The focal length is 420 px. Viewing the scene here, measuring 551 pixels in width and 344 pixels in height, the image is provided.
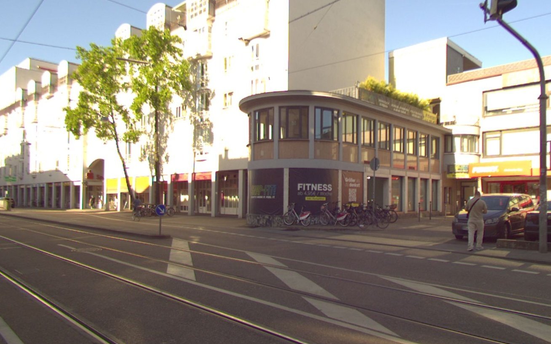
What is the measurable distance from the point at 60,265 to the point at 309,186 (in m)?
13.1

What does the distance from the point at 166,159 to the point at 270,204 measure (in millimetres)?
19678

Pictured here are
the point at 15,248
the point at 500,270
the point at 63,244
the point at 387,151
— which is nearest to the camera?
the point at 500,270

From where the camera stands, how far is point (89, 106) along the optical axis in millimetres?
35747

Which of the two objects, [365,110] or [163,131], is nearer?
[365,110]

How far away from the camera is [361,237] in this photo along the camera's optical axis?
1731 centimetres

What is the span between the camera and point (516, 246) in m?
12.1

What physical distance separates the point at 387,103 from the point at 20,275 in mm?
22657

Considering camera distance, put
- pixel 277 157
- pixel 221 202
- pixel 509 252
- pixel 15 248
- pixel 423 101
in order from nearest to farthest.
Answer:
pixel 509 252, pixel 15 248, pixel 277 157, pixel 423 101, pixel 221 202

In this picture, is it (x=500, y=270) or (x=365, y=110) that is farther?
(x=365, y=110)

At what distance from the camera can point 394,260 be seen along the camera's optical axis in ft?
36.3

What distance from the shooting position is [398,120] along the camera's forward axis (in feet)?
84.6

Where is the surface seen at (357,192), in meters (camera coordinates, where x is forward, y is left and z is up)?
(22.95, -4.58, -1.09)

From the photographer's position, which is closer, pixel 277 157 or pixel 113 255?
pixel 113 255

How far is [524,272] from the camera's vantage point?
915cm

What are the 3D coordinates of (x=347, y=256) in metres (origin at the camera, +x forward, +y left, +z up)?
(11.89, -2.07, -2.35)

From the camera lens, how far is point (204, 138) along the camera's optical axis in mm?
34004

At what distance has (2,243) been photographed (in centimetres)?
1480

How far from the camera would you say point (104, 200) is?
47.2 m

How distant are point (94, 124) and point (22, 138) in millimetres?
43084

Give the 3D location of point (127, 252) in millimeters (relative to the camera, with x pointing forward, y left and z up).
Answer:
(12382, 4283, -2269)

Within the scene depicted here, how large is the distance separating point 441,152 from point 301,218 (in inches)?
617

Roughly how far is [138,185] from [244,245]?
30134 mm
